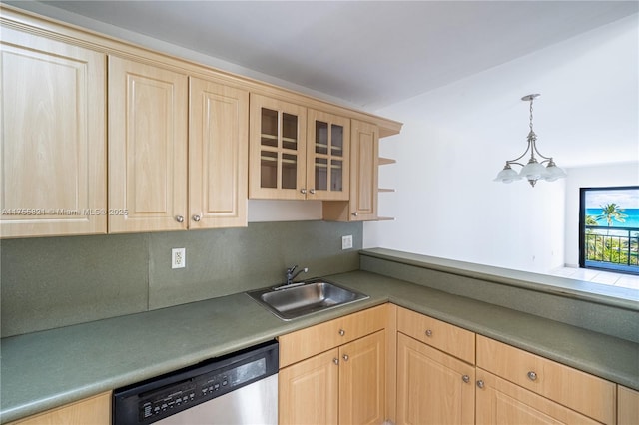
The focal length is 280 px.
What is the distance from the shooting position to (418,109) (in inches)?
108

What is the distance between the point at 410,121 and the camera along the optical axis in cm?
300

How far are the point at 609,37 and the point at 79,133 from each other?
268cm

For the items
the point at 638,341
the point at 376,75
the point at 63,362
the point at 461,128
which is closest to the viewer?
the point at 63,362

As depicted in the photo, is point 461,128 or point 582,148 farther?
point 582,148

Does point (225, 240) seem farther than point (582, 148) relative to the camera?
No

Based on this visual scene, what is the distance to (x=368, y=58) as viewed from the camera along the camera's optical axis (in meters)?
1.73

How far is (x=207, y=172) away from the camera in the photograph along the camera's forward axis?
1.41 meters

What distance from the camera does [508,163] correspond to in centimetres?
289

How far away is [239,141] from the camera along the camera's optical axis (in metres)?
1.50

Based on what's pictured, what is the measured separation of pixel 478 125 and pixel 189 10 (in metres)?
3.14

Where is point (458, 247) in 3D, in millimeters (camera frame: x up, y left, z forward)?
(-447, -1758, 3543)

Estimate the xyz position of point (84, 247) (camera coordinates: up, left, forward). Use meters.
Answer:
(-0.17, 1.12, 1.34)

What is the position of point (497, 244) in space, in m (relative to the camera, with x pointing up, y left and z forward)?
(-0.49, -2.71, 4.26)

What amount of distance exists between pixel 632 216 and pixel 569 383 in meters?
7.58

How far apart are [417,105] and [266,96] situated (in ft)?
5.40

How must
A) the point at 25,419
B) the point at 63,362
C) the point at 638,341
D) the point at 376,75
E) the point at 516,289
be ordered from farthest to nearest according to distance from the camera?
the point at 376,75, the point at 516,289, the point at 638,341, the point at 63,362, the point at 25,419

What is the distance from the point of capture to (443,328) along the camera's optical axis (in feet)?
4.84

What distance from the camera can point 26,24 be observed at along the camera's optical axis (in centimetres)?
100

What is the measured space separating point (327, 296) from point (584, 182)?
7613 mm

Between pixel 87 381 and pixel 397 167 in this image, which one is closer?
pixel 87 381

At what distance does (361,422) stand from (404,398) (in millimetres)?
287

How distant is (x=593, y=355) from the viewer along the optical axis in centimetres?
111
